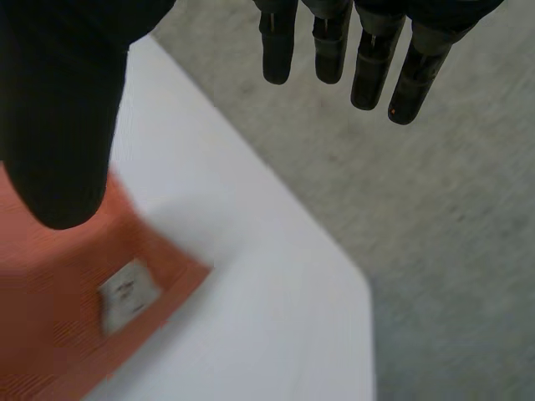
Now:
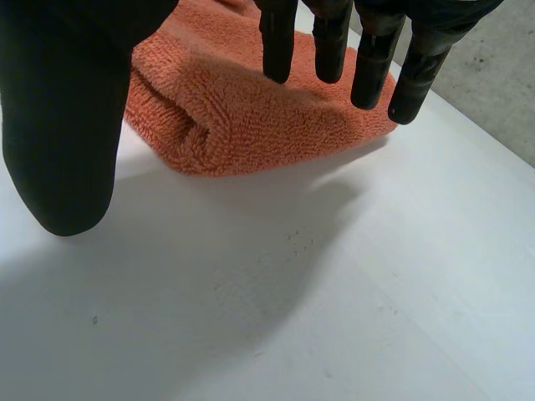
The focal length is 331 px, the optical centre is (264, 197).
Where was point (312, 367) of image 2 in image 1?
out of view
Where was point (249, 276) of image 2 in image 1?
out of view
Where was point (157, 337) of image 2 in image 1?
out of view
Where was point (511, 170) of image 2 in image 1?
[252, 187]
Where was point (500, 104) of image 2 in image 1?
[263, 128]
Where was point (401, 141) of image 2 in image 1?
[121, 157]
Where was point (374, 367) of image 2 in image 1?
out of view
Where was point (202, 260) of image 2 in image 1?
out of view
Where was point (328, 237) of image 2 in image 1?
out of view
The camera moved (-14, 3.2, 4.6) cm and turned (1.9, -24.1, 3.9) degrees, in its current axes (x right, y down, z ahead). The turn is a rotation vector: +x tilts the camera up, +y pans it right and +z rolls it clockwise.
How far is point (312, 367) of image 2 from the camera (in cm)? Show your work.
In image 1: out of view, so can't triangulate
Estimated depth ~ 16.5 cm
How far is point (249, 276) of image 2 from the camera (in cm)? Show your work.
In image 1: out of view, so can't triangulate
Estimated depth ~ 18.1 cm
